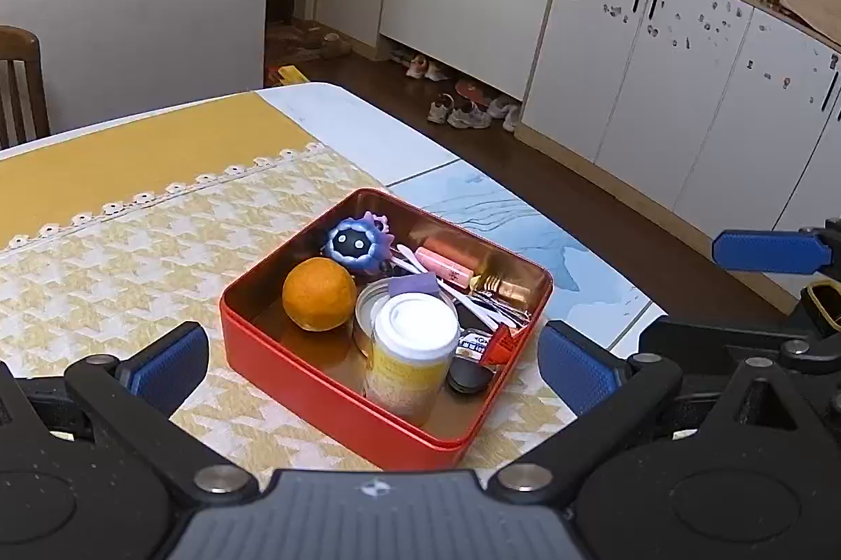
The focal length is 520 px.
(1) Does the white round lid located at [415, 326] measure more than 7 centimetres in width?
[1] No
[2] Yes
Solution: 1
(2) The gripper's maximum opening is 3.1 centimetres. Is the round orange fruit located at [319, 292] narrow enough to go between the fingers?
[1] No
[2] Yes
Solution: 1
